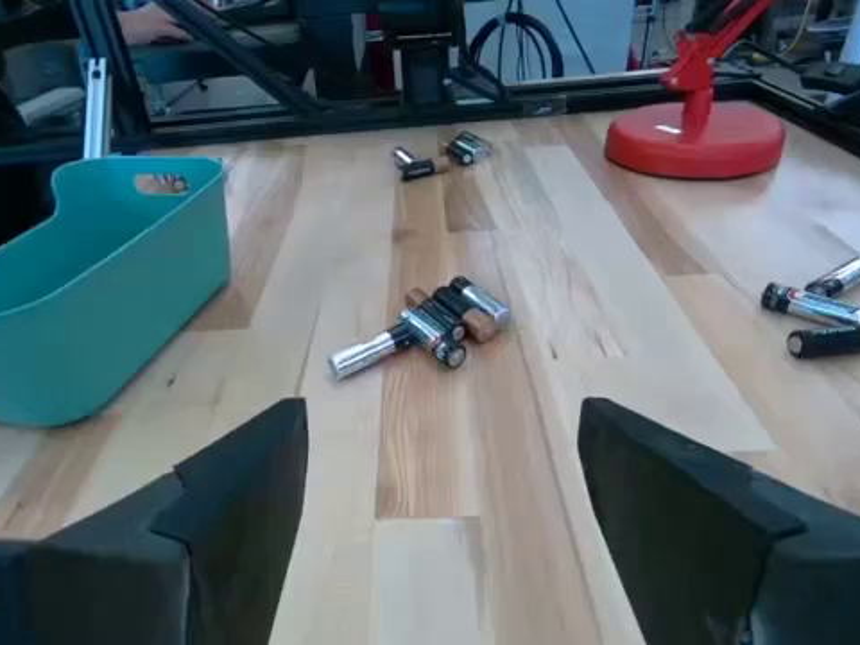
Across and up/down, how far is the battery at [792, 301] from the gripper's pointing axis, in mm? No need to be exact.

right 214 millimeters, then down 42 millimeters

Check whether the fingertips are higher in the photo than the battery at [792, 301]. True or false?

false

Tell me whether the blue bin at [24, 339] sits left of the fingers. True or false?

true

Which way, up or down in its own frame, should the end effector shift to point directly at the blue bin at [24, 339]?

down

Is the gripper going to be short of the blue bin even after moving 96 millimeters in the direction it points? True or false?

true

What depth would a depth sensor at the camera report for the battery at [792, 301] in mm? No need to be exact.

roughly 319 millimeters

